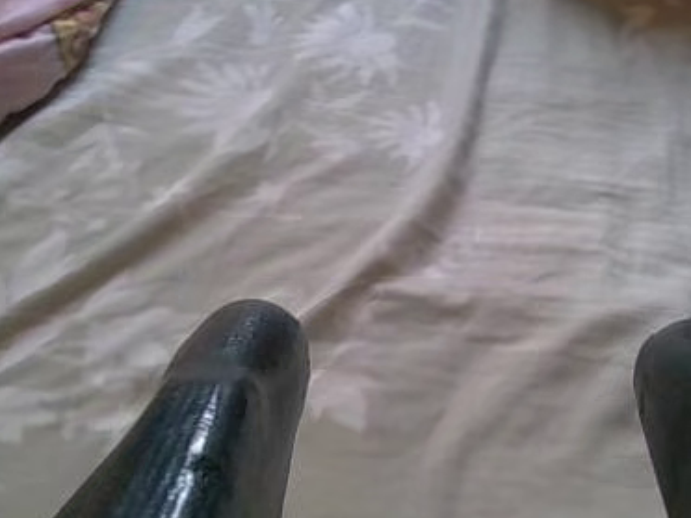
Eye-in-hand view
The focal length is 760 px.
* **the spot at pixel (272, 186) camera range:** 19.0 inches
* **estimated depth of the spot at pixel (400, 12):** 24.0 inches
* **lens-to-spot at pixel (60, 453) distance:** 14.5 inches
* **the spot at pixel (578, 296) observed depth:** 17.2 inches
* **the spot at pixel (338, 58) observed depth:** 22.3 inches
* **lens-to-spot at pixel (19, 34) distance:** 19.6 inches
